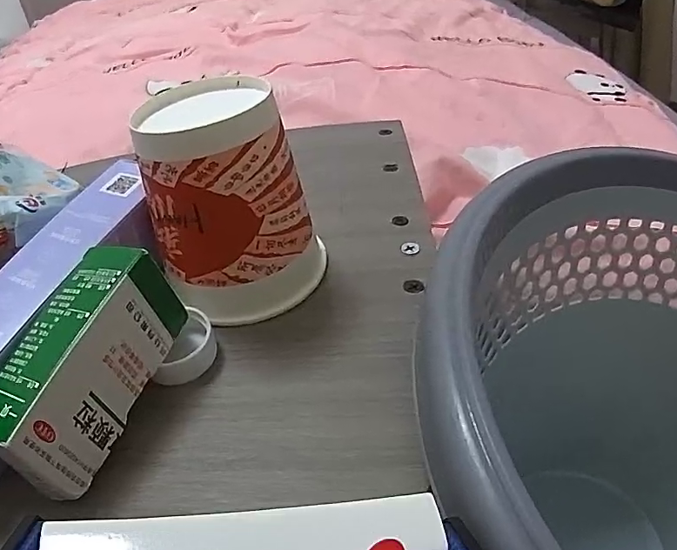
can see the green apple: No.
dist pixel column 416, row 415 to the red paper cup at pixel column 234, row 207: 92 millimeters.
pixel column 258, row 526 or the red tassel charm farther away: Not in the image.
